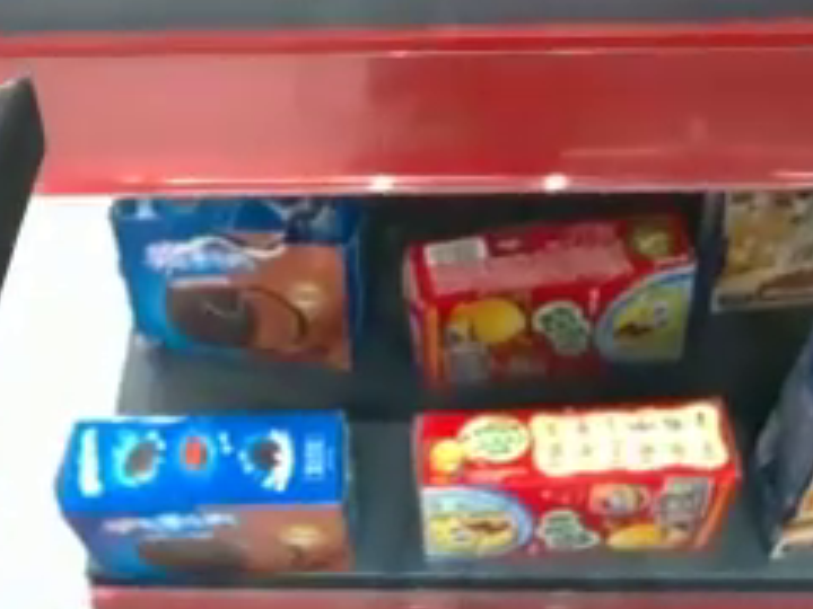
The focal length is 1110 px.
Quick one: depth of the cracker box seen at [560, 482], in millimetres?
520
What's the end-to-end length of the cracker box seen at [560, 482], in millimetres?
148
